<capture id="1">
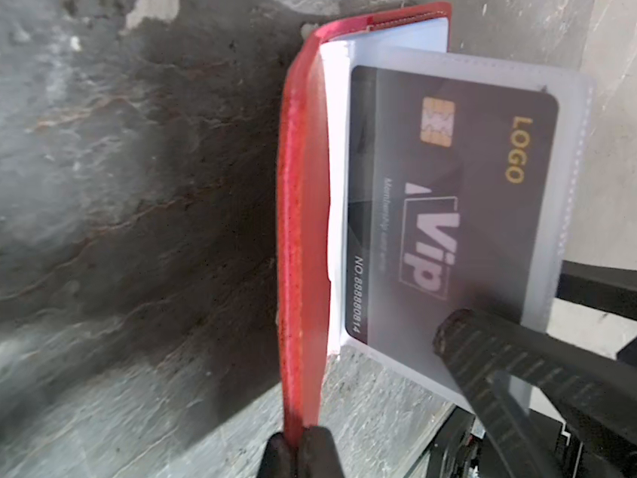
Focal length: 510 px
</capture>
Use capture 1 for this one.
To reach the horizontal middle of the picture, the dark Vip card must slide left.
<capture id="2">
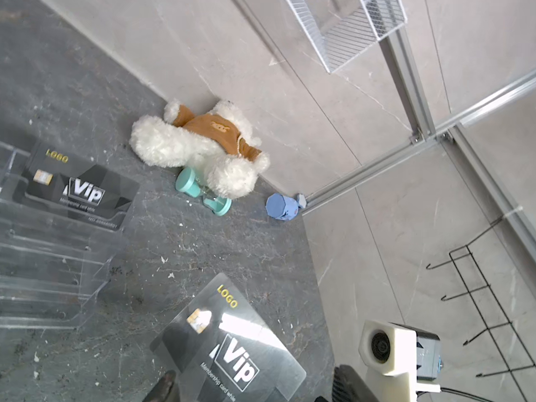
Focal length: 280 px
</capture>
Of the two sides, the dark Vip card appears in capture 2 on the left.
